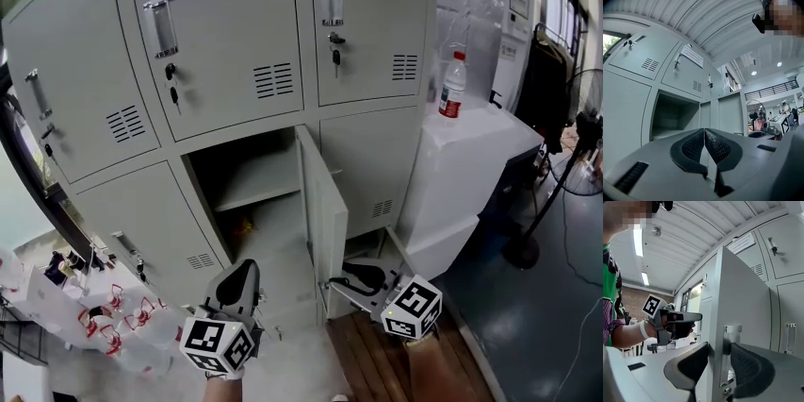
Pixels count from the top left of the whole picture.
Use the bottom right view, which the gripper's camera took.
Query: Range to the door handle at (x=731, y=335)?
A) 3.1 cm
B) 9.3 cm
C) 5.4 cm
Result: B
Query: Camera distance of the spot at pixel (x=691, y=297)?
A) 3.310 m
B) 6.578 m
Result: A
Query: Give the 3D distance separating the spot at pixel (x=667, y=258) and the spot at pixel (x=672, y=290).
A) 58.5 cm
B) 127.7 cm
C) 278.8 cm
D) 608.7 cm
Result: C
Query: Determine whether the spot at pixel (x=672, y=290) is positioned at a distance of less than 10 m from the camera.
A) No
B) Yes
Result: B
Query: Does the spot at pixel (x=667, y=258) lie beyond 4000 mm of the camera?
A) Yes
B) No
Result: B
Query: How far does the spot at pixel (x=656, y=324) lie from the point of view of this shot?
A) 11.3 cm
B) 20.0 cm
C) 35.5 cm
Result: B
